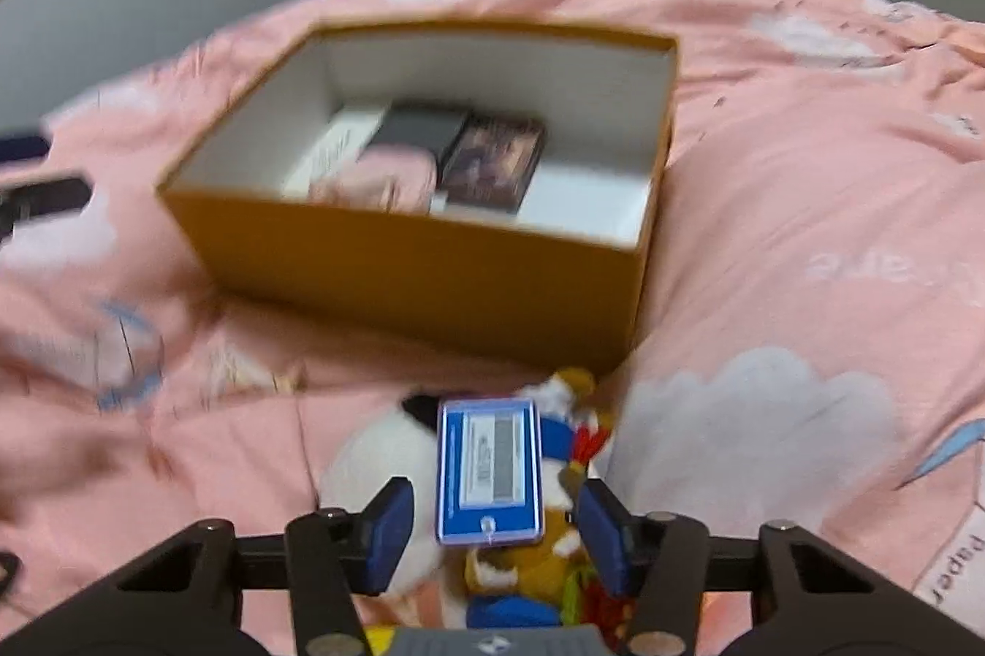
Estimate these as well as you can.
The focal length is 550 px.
On screen, must the blue-framed card at (489, 471) move down or up to reach the orange box at (426, 277)?
Answer: up
Does the blue-framed card at (489, 471) have a width below 6cm? Answer yes or no.
Answer: yes
For the blue-framed card at (489, 471) to reach the location of the stuffed toy at (389, 453), what distances along the camera's left/right, up/down and forward/back are needed?
Answer: left 4.3cm; up 0.2cm; forward 2.7cm
